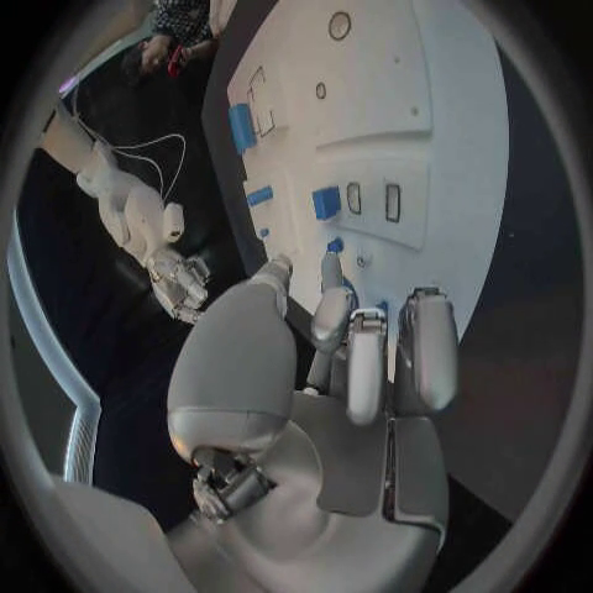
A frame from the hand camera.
[request] How do the spot at pixel (356,179) and the spot at pixel (430,203) compare, which is closer to the camera? Return JSON.
[reply] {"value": "spot at pixel (430,203)"}
[request] Length of the straight line joining the spot at pixel (356,179) and the spot at pixel (376,300) (cm)? No need to be exact. Return JSON.
[reply] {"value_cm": 11}
[request] Estimate how far the spot at pixel (344,180) lies from the spot at pixel (381,294) in the physical scene. Answer in cm. No need to be exact. Return JSON.
[reply] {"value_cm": 10}
